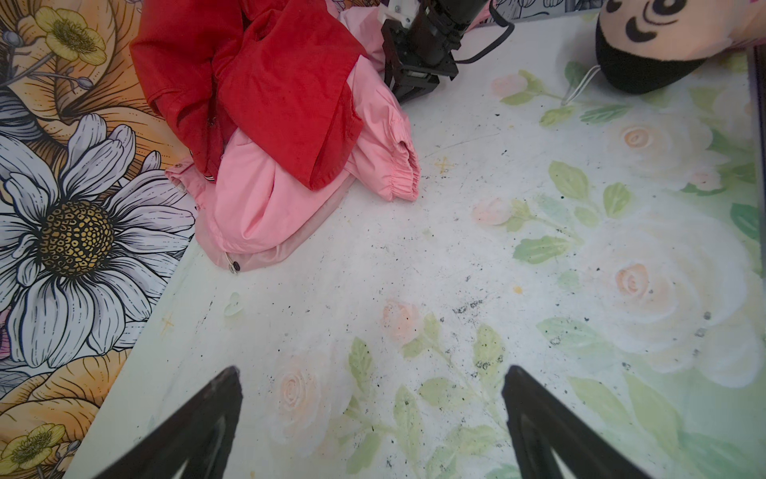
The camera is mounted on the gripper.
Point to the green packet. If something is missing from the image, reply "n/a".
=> n/a
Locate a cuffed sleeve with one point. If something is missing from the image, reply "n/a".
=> x=397, y=174
